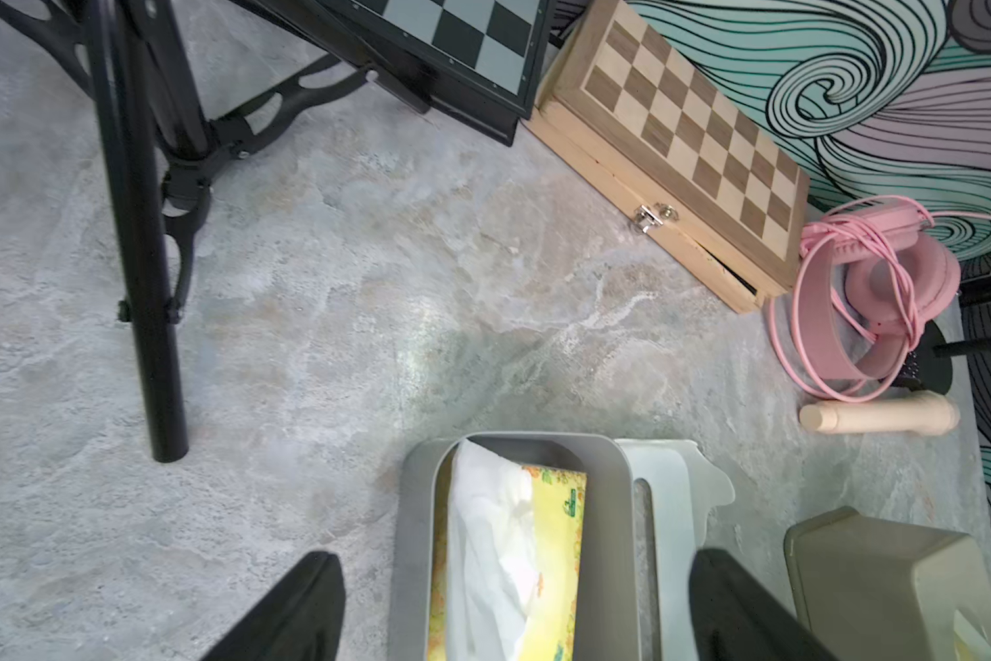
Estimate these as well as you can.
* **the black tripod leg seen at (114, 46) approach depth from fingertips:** 0.11 m
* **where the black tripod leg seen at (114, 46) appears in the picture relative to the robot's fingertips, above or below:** above
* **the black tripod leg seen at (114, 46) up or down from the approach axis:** up
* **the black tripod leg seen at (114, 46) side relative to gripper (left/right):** left
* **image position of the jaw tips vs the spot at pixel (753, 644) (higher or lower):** higher
